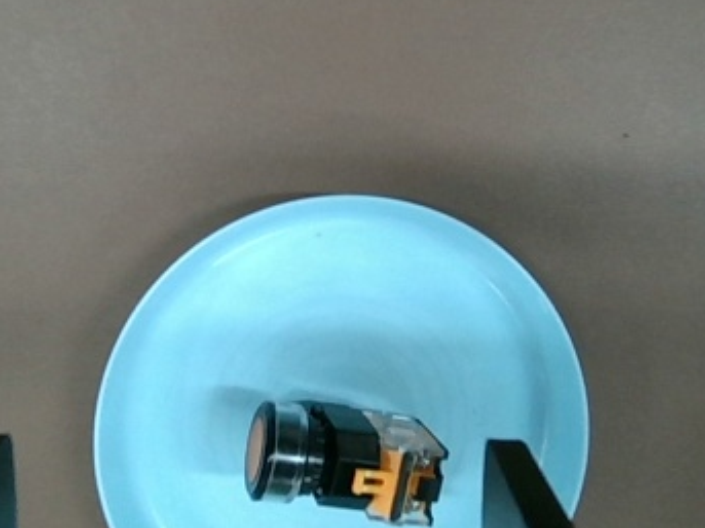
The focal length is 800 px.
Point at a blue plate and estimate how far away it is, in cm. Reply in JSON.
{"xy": [358, 300], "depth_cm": 30.8}
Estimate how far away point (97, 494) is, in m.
0.311
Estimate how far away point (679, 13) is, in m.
0.314
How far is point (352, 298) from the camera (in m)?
0.308
